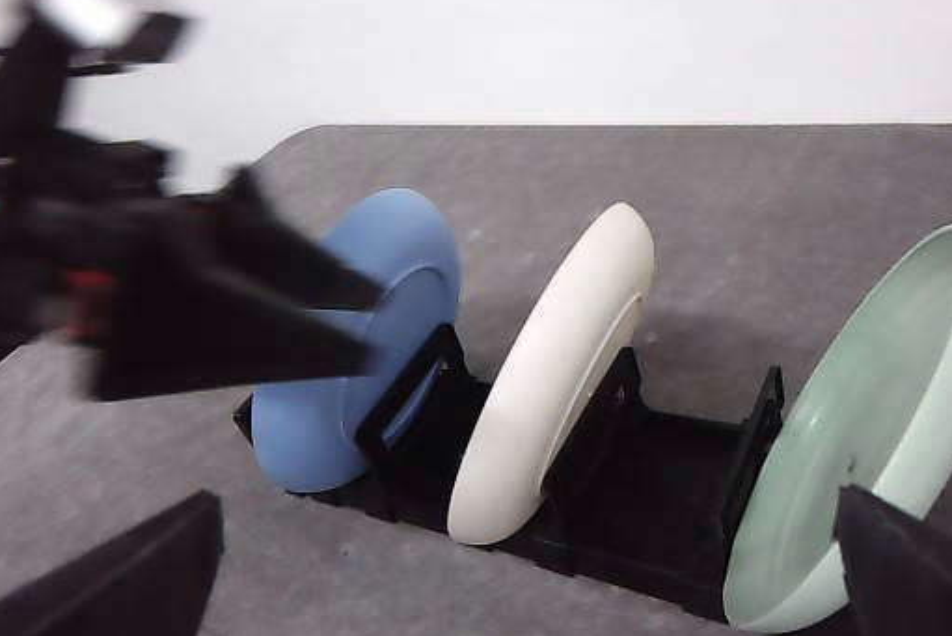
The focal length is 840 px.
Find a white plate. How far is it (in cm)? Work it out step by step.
Position in the image: (582, 321)
Opposite edges: (463, 541), (640, 217)
Size in the image = √((640 − 463)² + (541 − 217)²) = 369 px
Physical size ≈ 18.1 cm
Distance from the camera = focal length × physical size ÷ size in the image = 840 × 18.1 ÷ 369 = 41.2 cm
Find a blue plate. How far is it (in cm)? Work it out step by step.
Position in the image: (395, 237)
Opposite edges: (294, 490), (424, 197)
Size in the image = √((424 − 294)² + (490 − 197)²) = 321 px
Physical size ≈ 19.2 cm
Distance from the camera = focal length × physical size ÷ size in the image = 840 × 19.2 ÷ 321 = 50.2 cm
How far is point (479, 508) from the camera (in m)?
0.39
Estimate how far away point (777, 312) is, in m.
0.59
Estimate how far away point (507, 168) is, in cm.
87.7
